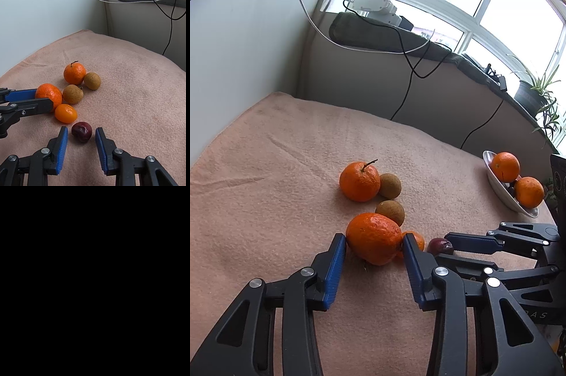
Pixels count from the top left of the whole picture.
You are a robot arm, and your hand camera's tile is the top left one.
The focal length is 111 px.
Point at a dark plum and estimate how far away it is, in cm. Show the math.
Location: (82, 131)
Endpoints: (74, 124), (90, 138)
Apparent size = sqrt((90 - 74)**2 + (138 - 124)**2) = 21 px
Physical size ~ 2.3 cm
Distance from the camera = focal length * physical size / apparent size = 111 * 2.3 / 21 = 12.2 cm
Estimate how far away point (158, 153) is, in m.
0.094
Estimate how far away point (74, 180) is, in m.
0.096
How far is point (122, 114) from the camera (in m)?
0.134
